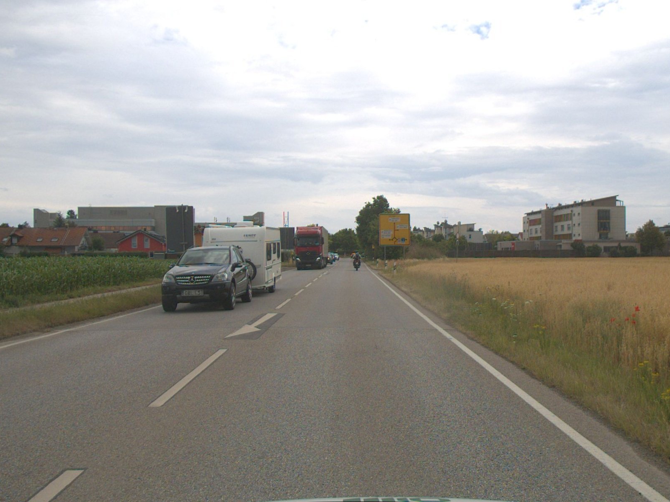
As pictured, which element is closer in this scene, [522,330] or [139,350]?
[139,350]

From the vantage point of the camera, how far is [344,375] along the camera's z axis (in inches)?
329

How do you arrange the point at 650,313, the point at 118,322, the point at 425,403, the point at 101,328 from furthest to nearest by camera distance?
the point at 118,322 > the point at 101,328 > the point at 650,313 > the point at 425,403

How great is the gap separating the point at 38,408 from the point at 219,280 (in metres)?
12.2

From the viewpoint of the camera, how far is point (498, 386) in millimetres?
7793

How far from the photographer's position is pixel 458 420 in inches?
243

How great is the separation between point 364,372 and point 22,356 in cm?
550

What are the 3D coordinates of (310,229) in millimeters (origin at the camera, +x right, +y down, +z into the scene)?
(-2406, -1947, 65253)

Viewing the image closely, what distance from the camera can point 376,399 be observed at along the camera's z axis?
22.9 feet

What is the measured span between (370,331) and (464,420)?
6.98 meters

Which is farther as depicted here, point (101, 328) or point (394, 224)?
point (394, 224)

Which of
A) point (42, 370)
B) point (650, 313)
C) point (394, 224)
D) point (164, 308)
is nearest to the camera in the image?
point (42, 370)

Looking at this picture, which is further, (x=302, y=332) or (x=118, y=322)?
(x=118, y=322)

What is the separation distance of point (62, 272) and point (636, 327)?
28.1m

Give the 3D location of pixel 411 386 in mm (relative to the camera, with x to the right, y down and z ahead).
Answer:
(871, 1470, 7673)

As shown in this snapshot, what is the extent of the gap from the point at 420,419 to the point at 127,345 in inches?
259

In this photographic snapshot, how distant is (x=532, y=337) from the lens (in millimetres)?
11509

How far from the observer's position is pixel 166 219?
30.6m

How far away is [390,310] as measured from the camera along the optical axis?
18.3 m

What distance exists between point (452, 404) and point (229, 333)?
6720mm

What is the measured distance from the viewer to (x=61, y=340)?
485 inches

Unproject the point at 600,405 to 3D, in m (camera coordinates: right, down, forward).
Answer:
(2.68, 1.48, 6.72)

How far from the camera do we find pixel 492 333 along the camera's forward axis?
39.7 feet
